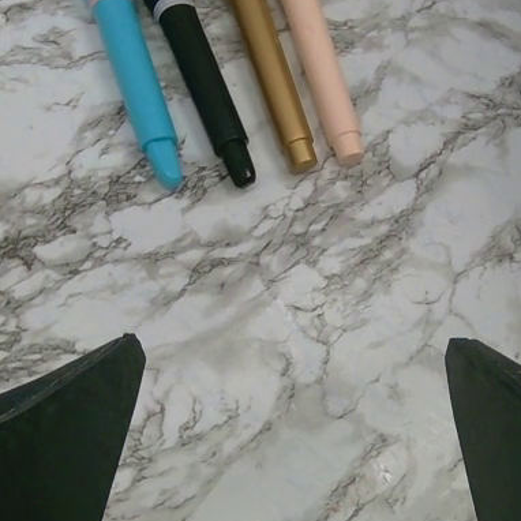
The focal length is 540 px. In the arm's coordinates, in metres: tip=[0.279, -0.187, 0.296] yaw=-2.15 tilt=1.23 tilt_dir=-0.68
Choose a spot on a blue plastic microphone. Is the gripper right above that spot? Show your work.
Blue plastic microphone: pixel (126, 68)
Spot straight below the gripper: (209, 429)
Error right in the image ~ -0.090 m
Error up in the image ~ 0.278 m
Image right, in the arm's axes = (cos(yaw), sin(yaw)) = (cos(-2.15), sin(-2.15)) = (-0.547, -0.837)
Image up, in the arm's axes = (-sin(yaw), cos(yaw)) = (0.837, -0.547)
Move = error right * image right + error up * image up = -0.090 * (-0.547, -0.837) + 0.278 * (0.837, -0.547) = (0.282, -0.077) m
Goal = tip + move = (0.279, -0.187) + (0.282, -0.077) = (0.561, -0.264) m
Distance to move = sqrt(0.282**2 + (-0.077)**2) = 0.292 m
Lined up (within 0.02 m)? 0.292 >= 0.02, so no
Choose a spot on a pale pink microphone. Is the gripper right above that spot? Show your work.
Pale pink microphone: pixel (314, 62)
Spot straight below the gripper: (209, 429)
Error right in the image ~ 0.069 m
Error up in the image ~ 0.324 m
Image right, in the arm's axes = (cos(yaw), sin(yaw)) = (cos(-2.15), sin(-2.15)) = (-0.547, -0.837)
Image up, in the arm's axes = (-sin(yaw), cos(yaw)) = (0.837, -0.547)
Move = error right * image right + error up * image up = 0.069 * (-0.547, -0.837) + 0.324 * (0.837, -0.547) = (0.233, -0.235) m
Goal = tip + move = (0.279, -0.187) + (0.233, -0.235) = (0.512, -0.422) m
Distance to move = sqrt(0.233**2 + (-0.235)**2) = 0.331 m
Lined up (within 0.02 m)? 0.331 >= 0.02, so no
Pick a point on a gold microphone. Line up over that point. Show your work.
Gold microphone: pixel (265, 68)
Spot straight below the gripper: (209, 429)
Error right in the image ~ 0.023 m
Error up in the image ~ 0.306 m
Image right, in the arm's axes = (cos(yaw), sin(yaw)) = (cos(-2.15), sin(-2.15)) = (-0.547, -0.837)
Image up, in the arm's axes = (-sin(yaw), cos(yaw)) = (0.837, -0.547)
Move = error right * image right + error up * image up = 0.023 * (-0.547, -0.837) + 0.306 * (0.837, -0.547) = (0.244, -0.187) m
Goal = tip + move = (0.279, -0.187) + (0.244, -0.187) = (0.523, -0.374) m
Distance to move = sqrt(0.244**2 + (-0.187)**2) = 0.307 m
Lined up before the move (within 0.02 m)? 0.307 >= 0.02, so no
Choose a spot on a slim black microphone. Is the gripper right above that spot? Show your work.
Slim black microphone: pixel (197, 68)
Spot straight below the gripper: (209, 429)
Error right in the image ~ -0.034 m
Error up in the image ~ 0.290 m
Image right, in the arm's axes = (cos(yaw), sin(yaw)) = (cos(-2.15), sin(-2.15)) = (-0.547, -0.837)
Image up, in the arm's axes = (-sin(yaw), cos(yaw)) = (0.837, -0.547)
Move = error right * image right + error up * image up = -0.034 * (-0.547, -0.837) + 0.290 * (0.837, -0.547) = (0.261, -0.130) m
Goal = tip + move = (0.279, -0.187) + (0.261, -0.130) = (0.540, -0.317) m
Distance to move = sqrt(0.261**2 + (-0.130)**2) = 0.292 m
Lined up (within 0.02 m)? 0.292 >= 0.02, so no
